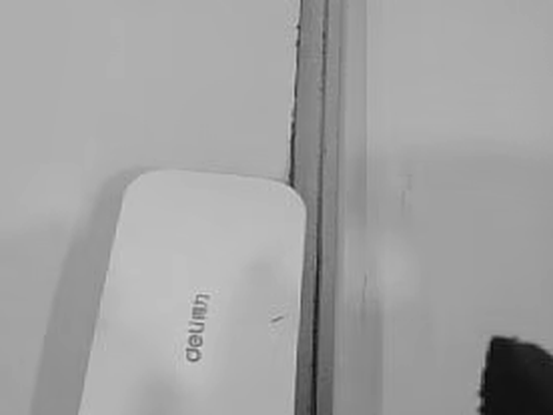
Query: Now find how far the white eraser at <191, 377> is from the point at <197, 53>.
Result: About 16.3 cm
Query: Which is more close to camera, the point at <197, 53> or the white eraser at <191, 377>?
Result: The white eraser at <191, 377>
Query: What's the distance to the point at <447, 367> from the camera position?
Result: About 33.5 cm
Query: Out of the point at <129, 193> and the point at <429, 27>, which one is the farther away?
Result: The point at <429, 27>
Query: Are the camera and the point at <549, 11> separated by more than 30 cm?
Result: Yes
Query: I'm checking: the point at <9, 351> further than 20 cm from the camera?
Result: Yes
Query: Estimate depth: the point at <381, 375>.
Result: About 33.1 cm
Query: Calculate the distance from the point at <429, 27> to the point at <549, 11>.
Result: About 5.5 cm
